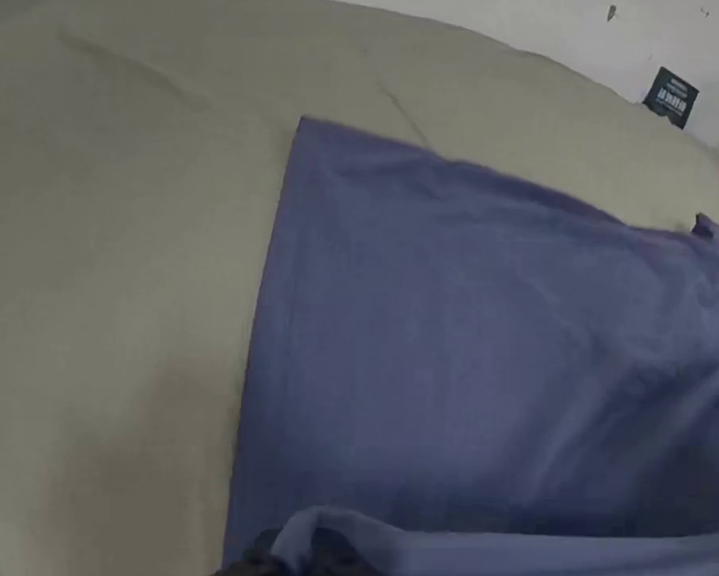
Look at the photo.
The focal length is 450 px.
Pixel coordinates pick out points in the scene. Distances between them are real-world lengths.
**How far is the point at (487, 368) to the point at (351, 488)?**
approx. 112 millimeters

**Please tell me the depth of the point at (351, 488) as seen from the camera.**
approx. 196 millimeters

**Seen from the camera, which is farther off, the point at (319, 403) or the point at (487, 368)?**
the point at (487, 368)

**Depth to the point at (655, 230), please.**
approx. 441 millimeters

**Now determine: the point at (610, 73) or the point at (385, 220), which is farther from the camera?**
the point at (610, 73)

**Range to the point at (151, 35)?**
approx. 494 millimeters

